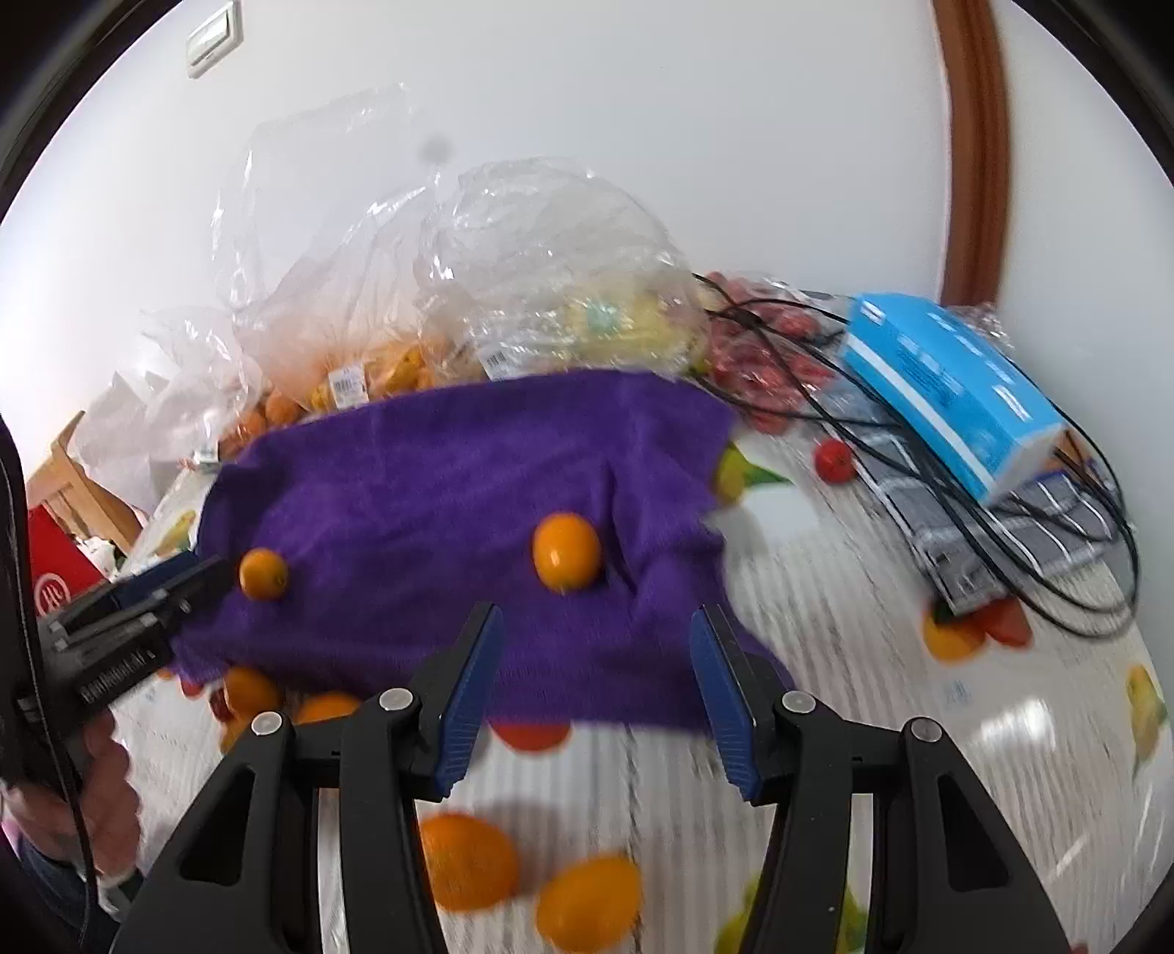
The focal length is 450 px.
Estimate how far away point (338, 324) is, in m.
0.306
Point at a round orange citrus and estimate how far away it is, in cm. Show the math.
Pixel: (569, 555)
Edges: (559, 513), (574, 589)
Apparent span = sqrt((574 - 559)^2 + (589 - 513)^2) = 77 px
Actual span ≈ 3.6 cm
Depth = focal length * actual span / apparent span = 450 * 3.6 / 77 = 21.0 cm
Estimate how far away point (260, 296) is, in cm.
18.5
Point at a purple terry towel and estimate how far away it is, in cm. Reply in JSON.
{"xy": [401, 511], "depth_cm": 26.9}
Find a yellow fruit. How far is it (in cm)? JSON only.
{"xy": [470, 859], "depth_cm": 10.9}
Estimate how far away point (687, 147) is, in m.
0.322
